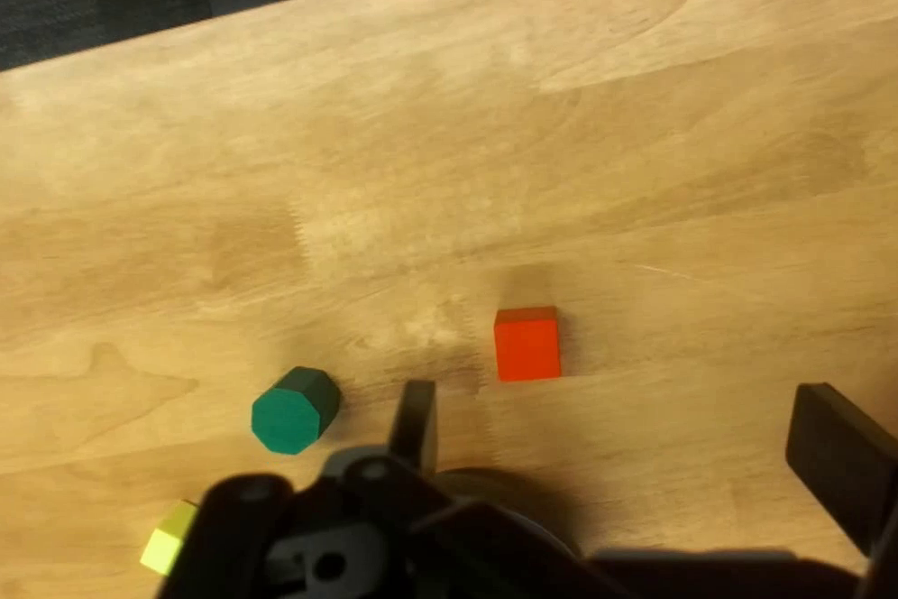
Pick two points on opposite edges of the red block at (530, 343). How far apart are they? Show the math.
Actual span ≈ 3.2 cm
Endpoints: (495, 346), (557, 341)
Span in the image = √((557 − 495)² + (346 − 341)²) = 62 px
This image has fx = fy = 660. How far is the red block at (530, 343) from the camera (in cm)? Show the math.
Depth = focal length × actual span ÷ span in the image = 660 × 3.2 ÷ 62 = 34.1 cm
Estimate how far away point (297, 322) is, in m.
0.378
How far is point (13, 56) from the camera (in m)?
1.210
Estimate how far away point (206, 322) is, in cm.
38.3
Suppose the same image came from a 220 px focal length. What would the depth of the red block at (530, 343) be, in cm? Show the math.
Depth = focal length × actual span ÷ span in the image = 220 × 3.2 ÷ 62 = 11.4 cm
